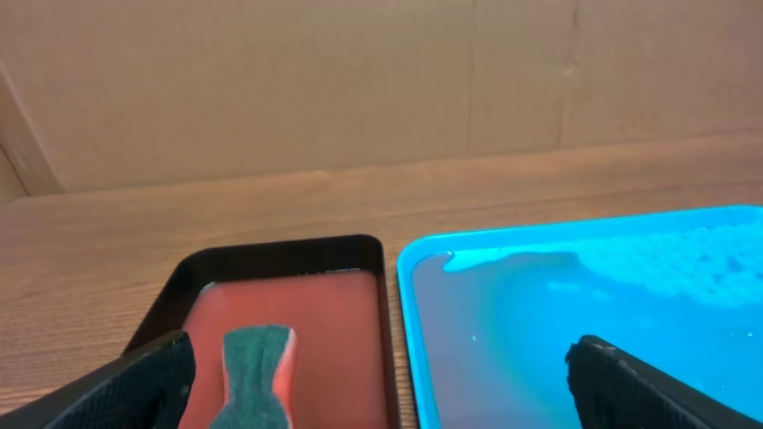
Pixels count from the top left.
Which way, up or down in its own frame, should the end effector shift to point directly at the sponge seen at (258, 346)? Down
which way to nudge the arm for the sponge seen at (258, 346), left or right Left
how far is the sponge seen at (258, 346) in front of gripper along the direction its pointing About 5.3 inches
